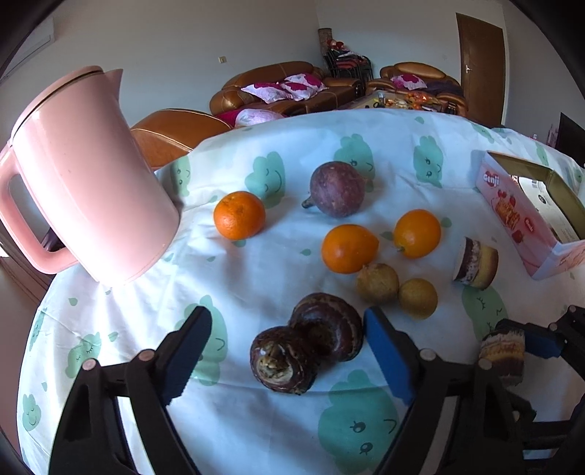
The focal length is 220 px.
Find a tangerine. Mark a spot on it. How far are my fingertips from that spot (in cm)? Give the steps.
Where the fingertips would meet: pixel (285, 308), depth ≈ 13.1 cm
Tangerine: pixel (240, 213), depth ≈ 18.0 cm
Forward = object depth - fingertip depth = 18.0 - 13.1 = 4.9 cm
Right of the fingertips ≈ -3.7 cm
Down from the fingertips ≈ -6.5 cm
Straight-line distance = √(forward² + right² + down²) = √(4.9² + (-3.7)² + (-6.5)²) = 8.9 cm
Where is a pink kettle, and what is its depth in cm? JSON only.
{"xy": [120, 218], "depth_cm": 16.6}
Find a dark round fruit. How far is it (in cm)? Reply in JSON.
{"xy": [338, 187], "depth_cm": 16.5}
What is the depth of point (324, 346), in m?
0.106
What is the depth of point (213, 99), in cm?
194.9
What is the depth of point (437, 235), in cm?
13.8
